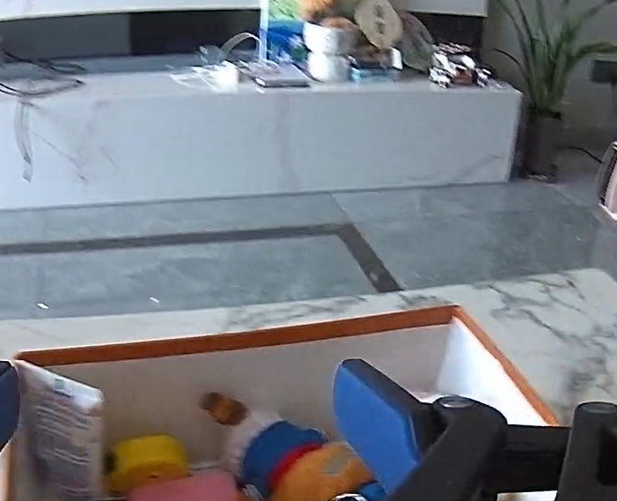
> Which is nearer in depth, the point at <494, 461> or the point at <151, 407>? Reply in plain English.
That's the point at <494, 461>.
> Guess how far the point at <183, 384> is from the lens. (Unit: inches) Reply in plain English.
Roughly 14.3 inches.
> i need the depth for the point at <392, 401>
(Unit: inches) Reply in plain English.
4.8 inches from the camera.
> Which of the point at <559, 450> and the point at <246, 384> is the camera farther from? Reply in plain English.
The point at <246, 384> lies farther out.
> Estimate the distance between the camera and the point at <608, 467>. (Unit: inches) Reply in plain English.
It's about 3.7 inches away.
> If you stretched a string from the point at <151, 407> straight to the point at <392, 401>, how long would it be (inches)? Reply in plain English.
Around 10.6 inches, point to point.
